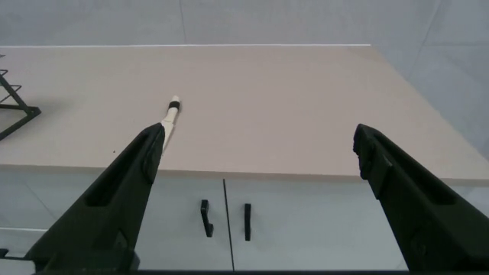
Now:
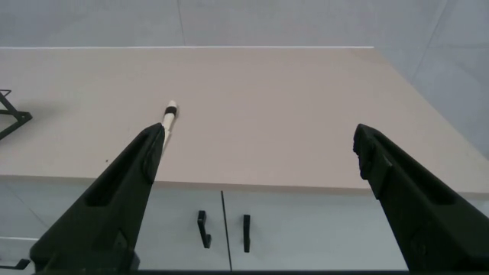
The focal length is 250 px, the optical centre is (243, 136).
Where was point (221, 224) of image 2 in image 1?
[223, 213]
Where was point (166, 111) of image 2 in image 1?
[170, 106]
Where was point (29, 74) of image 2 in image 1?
[36, 71]
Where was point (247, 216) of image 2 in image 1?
[248, 205]
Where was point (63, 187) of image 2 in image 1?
[72, 177]
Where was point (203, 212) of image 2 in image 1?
[206, 201]
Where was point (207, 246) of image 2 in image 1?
[209, 235]
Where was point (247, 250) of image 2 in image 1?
[248, 239]
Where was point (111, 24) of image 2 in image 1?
[114, 23]
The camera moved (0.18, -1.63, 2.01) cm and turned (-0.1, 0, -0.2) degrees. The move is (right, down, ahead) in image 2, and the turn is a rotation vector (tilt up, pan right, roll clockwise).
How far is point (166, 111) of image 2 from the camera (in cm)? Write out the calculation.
Same point in image 1: (170, 106)
Lens distortion: small
Corrected for the turn = (170, 106) rotated by (0.1, 0, 0.2) degrees = (170, 105)
Disparity in y = 105 - 111 = -6 px, too small to triangulate
Depth by eye ≈ 48.9 cm
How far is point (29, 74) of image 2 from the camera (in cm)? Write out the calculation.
Same point in image 1: (36, 71)
Lens distortion: small
Corrected for the turn = (36, 71) rotated by (0.1, 0, 0.2) degrees = (36, 70)
Disparity in x = 36 - 29 = 7 px, too small to triangulate
Depth by eye ≈ 65.1 cm
